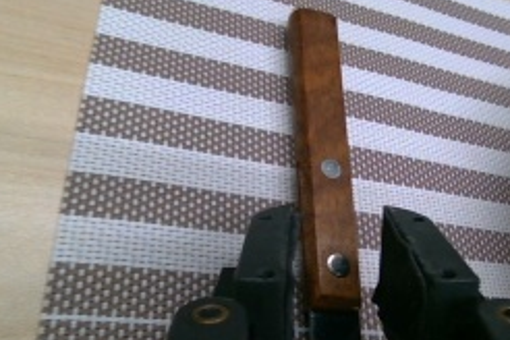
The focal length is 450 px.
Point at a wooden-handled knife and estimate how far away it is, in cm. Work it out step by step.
Location: (328, 235)
Endpoints: (304, 242), (355, 238)
Apparent size = √((355 − 304)² + (242 − 238)²) = 51 px
Real size ≈ 1.2 cm
Distance = focal length × real size / apparent size = 450 × 1.2 / 51 = 10.6 cm
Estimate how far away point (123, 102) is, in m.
0.119
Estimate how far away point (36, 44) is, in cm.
11.8
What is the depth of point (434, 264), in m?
0.078
